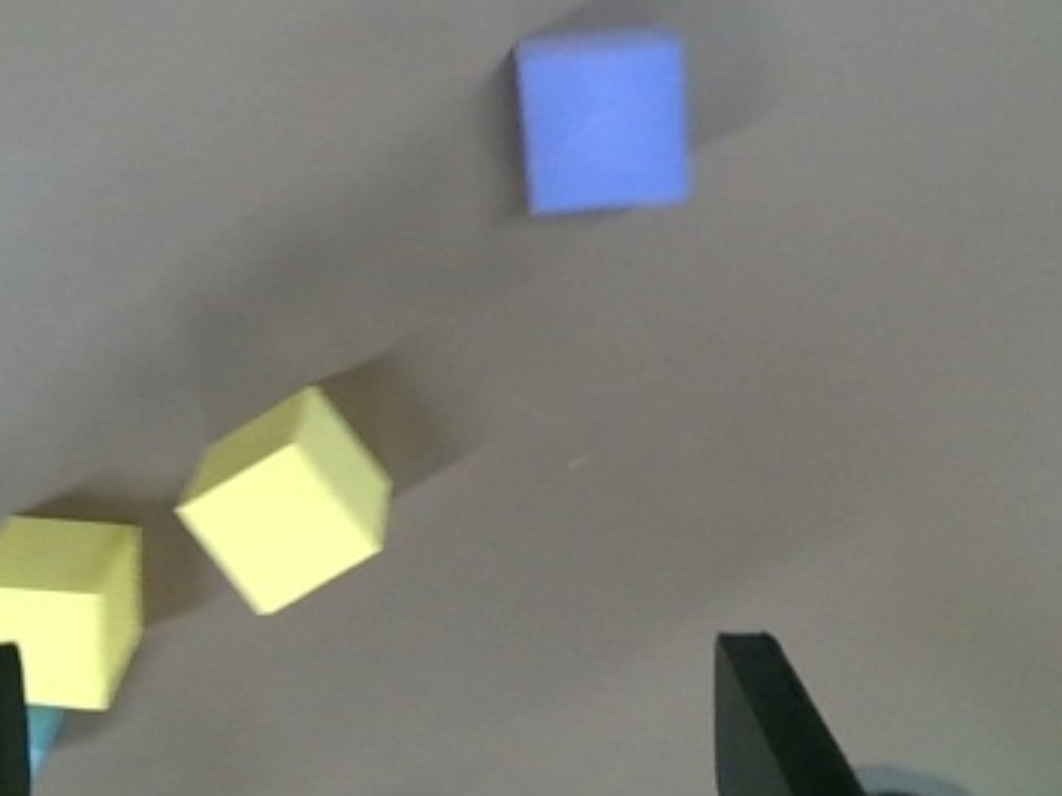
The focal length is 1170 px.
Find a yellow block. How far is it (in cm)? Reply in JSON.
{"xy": [285, 502], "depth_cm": 48.7}
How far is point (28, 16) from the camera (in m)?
0.490
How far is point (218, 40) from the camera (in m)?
0.491
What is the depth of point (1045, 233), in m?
0.505
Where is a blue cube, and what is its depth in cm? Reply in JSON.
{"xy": [607, 137], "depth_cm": 43.7}
